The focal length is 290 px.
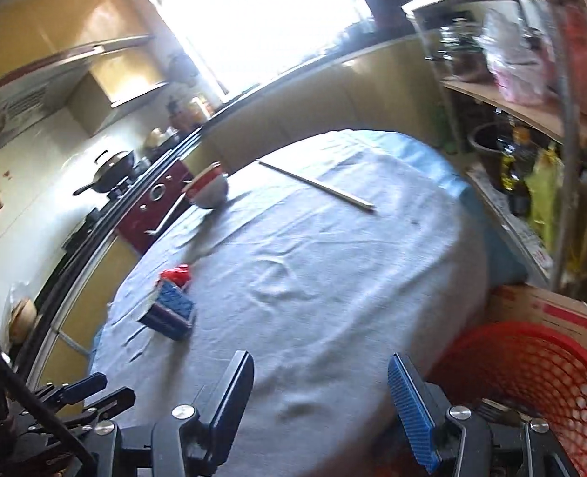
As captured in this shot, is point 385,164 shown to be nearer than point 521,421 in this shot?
No

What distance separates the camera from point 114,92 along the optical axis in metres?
1.350

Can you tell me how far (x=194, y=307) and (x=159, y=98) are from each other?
221.9 cm

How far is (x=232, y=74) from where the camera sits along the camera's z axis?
6.441ft

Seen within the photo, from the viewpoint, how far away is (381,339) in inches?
8.94

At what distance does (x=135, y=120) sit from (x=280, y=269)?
219.2cm

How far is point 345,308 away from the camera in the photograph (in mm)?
279

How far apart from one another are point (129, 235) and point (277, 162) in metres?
0.638

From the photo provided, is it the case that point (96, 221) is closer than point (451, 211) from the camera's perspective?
No

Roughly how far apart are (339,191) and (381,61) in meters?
1.280

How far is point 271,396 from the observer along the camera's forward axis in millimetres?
244

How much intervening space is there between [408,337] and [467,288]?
78mm

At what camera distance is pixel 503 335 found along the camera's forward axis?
0.215 meters

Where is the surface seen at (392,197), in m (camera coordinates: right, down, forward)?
(0.134, -0.059, 0.375)

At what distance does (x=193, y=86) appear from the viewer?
6.451 ft

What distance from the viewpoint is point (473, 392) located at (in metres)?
0.250

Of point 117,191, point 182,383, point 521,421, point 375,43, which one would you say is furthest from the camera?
point 375,43

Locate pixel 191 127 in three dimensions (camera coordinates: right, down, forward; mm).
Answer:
(-821, -908, 2072)

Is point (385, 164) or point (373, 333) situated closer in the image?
point (373, 333)

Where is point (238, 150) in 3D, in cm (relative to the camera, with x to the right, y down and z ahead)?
(-34.9, -55.9, 171.7)

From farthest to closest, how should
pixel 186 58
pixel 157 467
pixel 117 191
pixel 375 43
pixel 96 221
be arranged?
pixel 186 58, pixel 375 43, pixel 117 191, pixel 96 221, pixel 157 467

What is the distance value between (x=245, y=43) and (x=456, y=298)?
2274 mm

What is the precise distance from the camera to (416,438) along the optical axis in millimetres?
69
